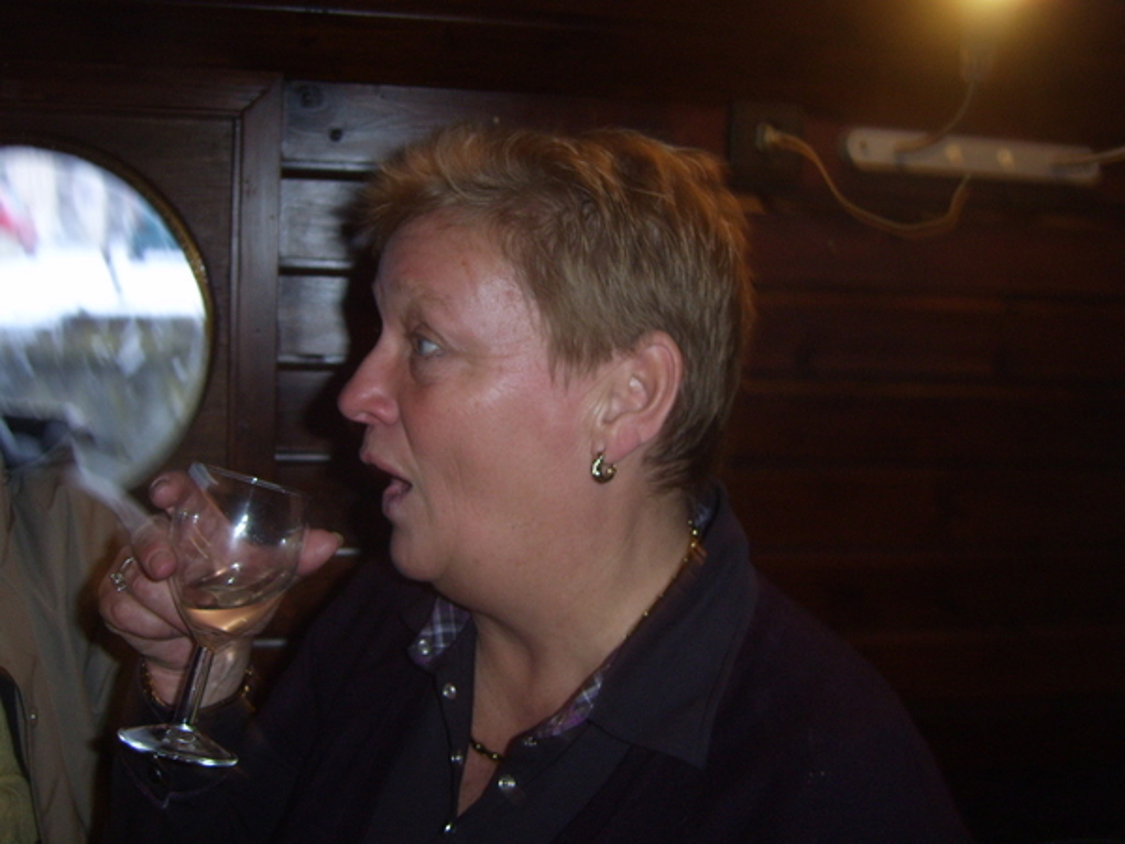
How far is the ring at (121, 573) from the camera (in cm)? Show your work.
Edge pixels: (128, 556), (117, 591)
Real size ~ 2.0 cm
Size in pixels = sqrt((128 - 117)**2 + (591 - 556)**2) = 37 px
Focal length ~ 1230 px
Distance = focal length * real size / size in pixels = 1230 * 2.0 / 37 = 66.5 cm
